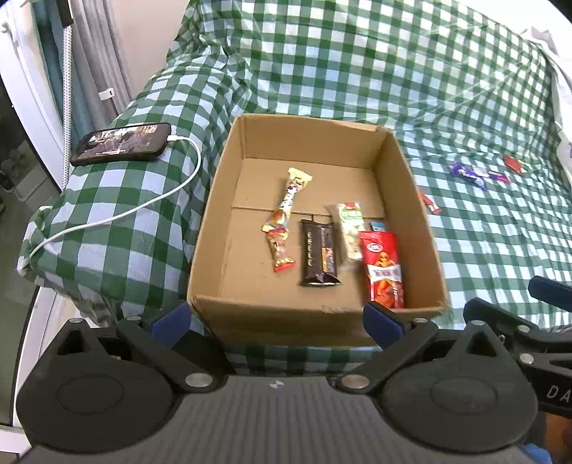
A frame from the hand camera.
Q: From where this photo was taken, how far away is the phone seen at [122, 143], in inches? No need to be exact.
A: The camera is separated from the phone seen at [122, 143] by 12 inches.
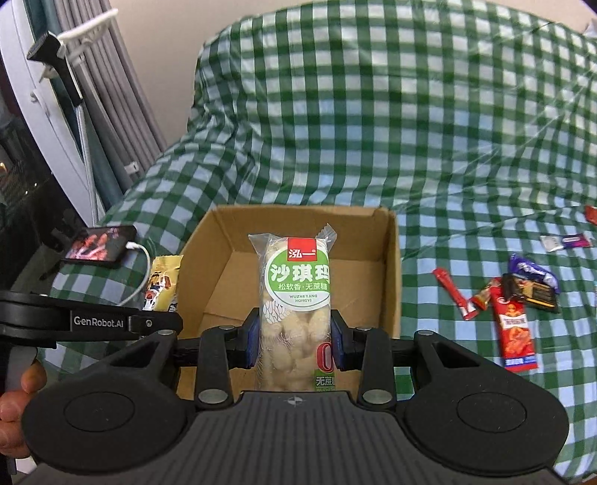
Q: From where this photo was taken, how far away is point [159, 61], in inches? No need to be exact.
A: The camera is separated from point [159, 61] by 28 inches.
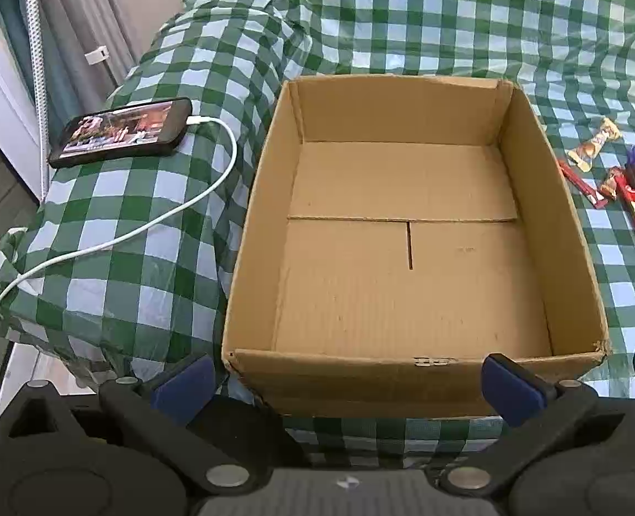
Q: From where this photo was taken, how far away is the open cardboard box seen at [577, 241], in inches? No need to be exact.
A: The camera is separated from the open cardboard box seen at [577, 241] by 11 inches.
